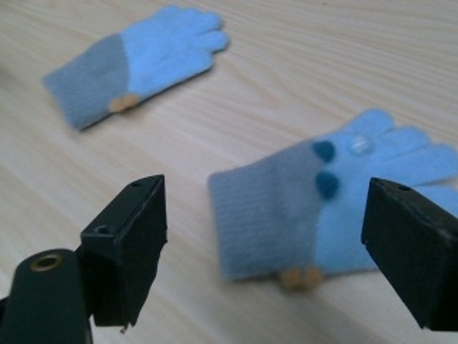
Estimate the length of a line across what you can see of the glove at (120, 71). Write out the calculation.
True span: about 13.4 cm
Endpoints: (58, 102), (221, 21)
Apparent span = sqrt((221 - 58)^2 + (102 - 21)^2) = 182 px
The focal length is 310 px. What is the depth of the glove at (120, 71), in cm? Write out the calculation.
Depth = focal length * true span / apparent span = 310 * 13.4 / 182 = 22.8 cm
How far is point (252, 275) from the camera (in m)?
0.144
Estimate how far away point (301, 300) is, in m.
0.145
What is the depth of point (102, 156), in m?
0.197
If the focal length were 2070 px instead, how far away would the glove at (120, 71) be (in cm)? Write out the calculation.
Depth = focal length * true span / apparent span = 2070 * 13.4 / 182 = 152.4 cm
